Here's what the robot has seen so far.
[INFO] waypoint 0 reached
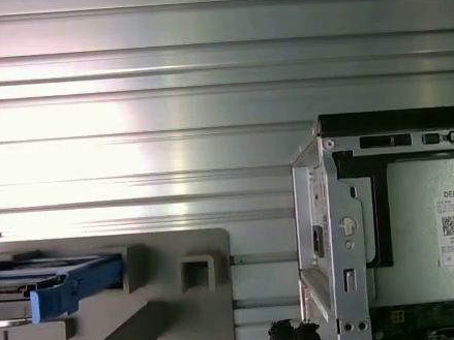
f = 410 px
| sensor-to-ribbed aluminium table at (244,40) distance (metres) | 0.388 |
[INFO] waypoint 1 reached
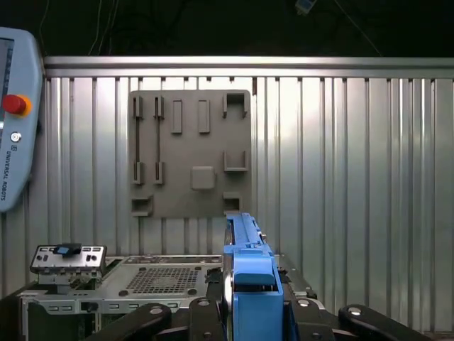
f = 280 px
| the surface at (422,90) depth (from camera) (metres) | 0.494 |
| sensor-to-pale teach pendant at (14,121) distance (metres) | 0.442 |
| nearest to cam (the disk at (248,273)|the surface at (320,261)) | disk at (248,273) |
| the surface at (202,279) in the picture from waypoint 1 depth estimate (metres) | 0.371 |
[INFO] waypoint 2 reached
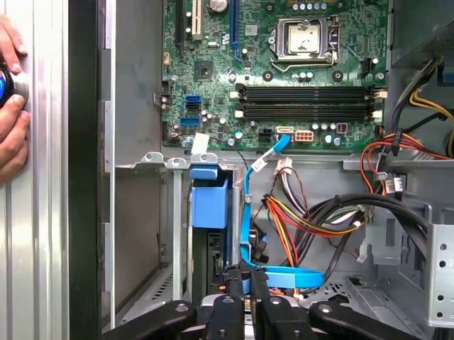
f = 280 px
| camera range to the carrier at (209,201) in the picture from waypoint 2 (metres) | 0.183 |
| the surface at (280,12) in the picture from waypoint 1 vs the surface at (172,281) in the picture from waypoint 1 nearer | surface at (172,281) in the picture from waypoint 1 |
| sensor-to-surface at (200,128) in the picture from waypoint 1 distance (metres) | 0.470 |
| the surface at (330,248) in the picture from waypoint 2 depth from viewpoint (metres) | 0.329 |
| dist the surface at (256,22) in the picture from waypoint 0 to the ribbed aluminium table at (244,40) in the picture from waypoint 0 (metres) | 0.020 |
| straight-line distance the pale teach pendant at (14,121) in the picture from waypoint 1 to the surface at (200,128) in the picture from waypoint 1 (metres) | 0.296 |
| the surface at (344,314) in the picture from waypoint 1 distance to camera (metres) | 0.104 |
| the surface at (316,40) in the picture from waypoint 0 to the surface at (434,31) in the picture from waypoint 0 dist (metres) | 0.112 |
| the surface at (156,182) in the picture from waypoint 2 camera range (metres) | 0.332 |
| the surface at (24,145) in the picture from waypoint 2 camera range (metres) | 0.359 |
